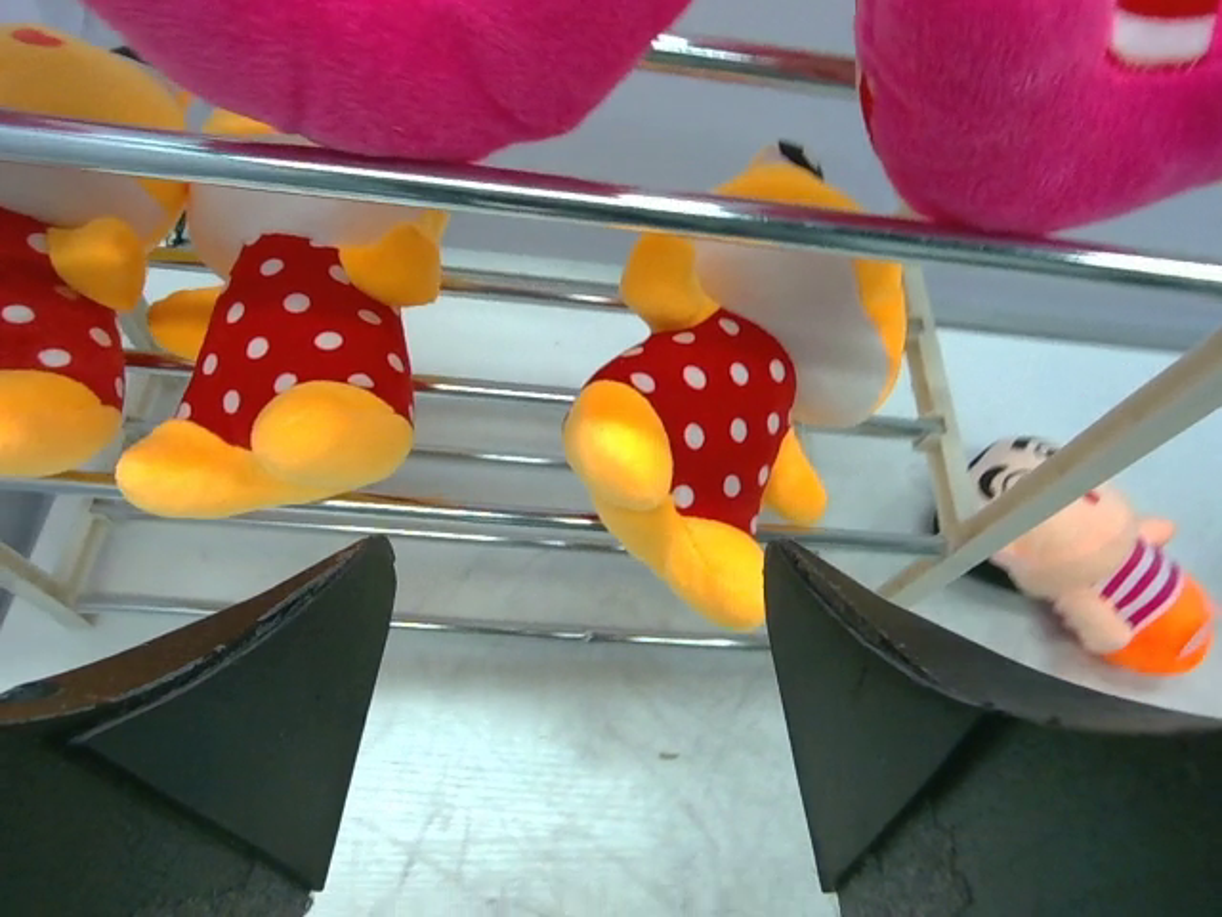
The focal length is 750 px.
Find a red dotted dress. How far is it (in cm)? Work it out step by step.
Pixel: (718, 383)
Opposite edges: (665, 333), (766, 481)
Size in the image = √((766 - 665)² + (481 - 333)²) = 179 px
Physical size ≈ 6.4 cm
Depth = focal length · physical size / size in the image = 750 · 6.4 / 179 = 26.8 cm
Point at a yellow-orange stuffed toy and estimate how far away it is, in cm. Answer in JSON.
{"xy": [294, 411], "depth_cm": 21.8}
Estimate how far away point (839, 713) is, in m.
0.102
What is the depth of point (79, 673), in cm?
8.1
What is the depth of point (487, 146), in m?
0.148
